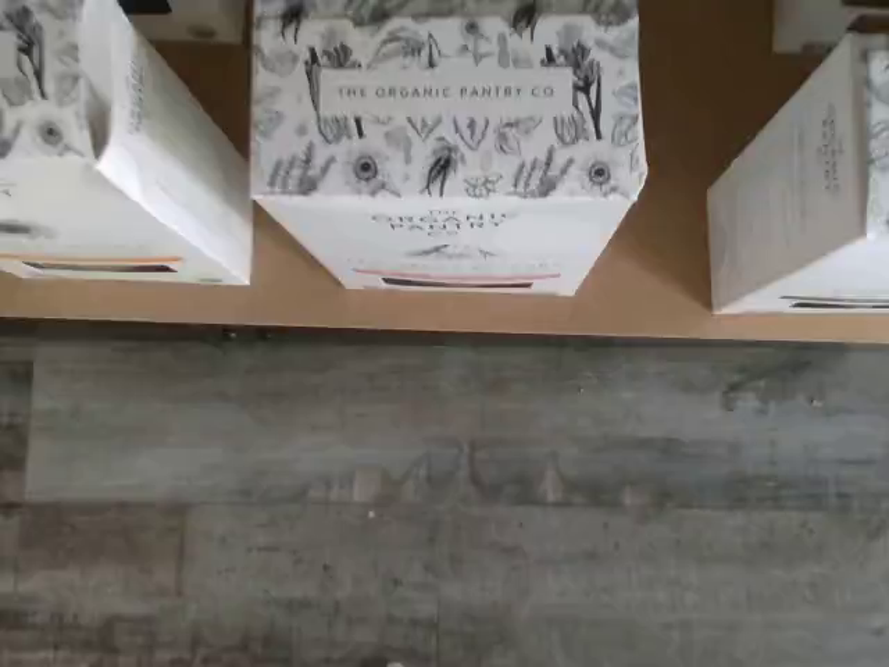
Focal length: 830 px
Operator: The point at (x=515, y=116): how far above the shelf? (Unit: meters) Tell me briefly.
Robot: Relative to the shelf, the height of the point at (x=515, y=116) is 0.186 m.
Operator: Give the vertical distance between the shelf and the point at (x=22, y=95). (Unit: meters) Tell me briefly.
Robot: The point at (x=22, y=95) is 0.187 m above the shelf.
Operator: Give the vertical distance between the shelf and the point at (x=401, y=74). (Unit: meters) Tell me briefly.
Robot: Measured up from the shelf, the point at (x=401, y=74) is at 0.186 m.
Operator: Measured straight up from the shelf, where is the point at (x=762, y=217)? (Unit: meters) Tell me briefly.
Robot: Relative to the shelf, the height of the point at (x=762, y=217) is 0.090 m.
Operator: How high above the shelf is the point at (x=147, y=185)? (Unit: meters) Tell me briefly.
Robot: Measured up from the shelf, the point at (x=147, y=185) is at 0.145 m.
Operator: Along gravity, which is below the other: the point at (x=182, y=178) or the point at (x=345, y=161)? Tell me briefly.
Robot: The one that's lower is the point at (x=182, y=178).
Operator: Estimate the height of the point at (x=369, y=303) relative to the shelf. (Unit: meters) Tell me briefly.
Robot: The point at (x=369, y=303) is 0.000 m above the shelf.
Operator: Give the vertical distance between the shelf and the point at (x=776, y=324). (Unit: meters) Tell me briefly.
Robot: The point at (x=776, y=324) is 0.000 m above the shelf.
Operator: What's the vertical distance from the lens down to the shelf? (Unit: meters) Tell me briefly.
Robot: The lens's height over the shelf is 0.431 m.
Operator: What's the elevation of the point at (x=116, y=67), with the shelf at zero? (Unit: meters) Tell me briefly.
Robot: Relative to the shelf, the height of the point at (x=116, y=67) is 0.177 m.
